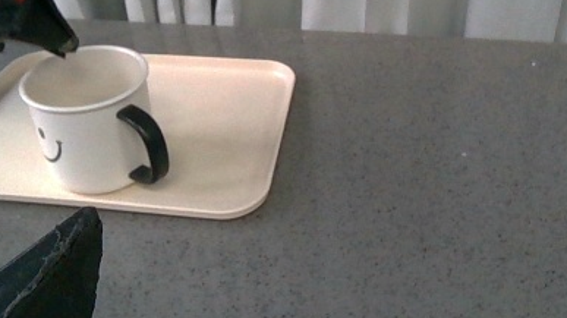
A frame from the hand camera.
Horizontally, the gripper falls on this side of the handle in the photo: right
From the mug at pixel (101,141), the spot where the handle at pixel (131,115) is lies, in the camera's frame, 2 cm to the right, 2 cm up and 1 cm back.
